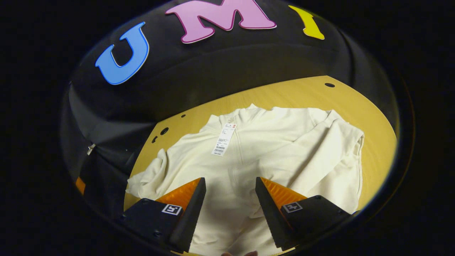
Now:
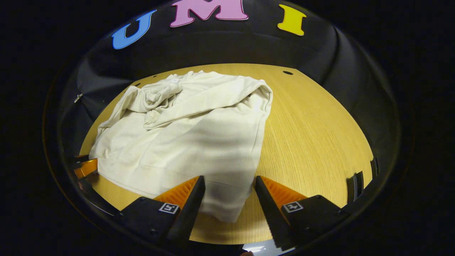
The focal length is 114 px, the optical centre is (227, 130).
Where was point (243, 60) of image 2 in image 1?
[282, 78]
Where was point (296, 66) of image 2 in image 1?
[327, 72]
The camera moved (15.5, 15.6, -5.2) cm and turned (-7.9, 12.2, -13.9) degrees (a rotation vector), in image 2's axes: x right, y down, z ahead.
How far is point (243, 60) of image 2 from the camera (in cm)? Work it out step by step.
Match in image 1: (282, 78)
Lens distortion: too large to triangulate
Depth by eye ≈ 52.7 cm
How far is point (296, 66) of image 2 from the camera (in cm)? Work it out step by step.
Match in image 1: (327, 72)
Lens distortion: too large to triangulate
Depth by eye ≈ 52.6 cm
